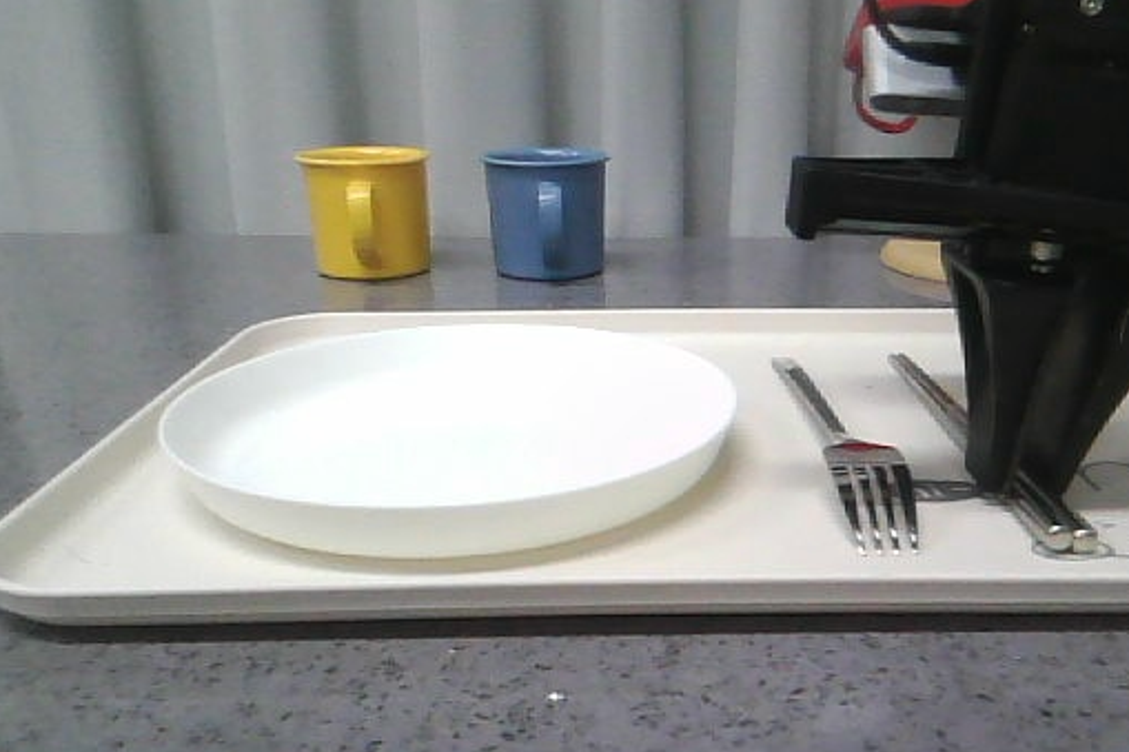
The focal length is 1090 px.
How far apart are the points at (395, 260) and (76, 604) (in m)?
0.41
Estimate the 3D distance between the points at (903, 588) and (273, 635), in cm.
15.4
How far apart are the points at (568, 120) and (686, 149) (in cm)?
9.0
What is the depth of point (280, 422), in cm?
39.6
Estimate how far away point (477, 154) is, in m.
0.75
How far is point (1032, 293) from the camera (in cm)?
28.8
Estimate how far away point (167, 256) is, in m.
0.83
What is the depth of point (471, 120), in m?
0.74
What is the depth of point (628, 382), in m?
0.43
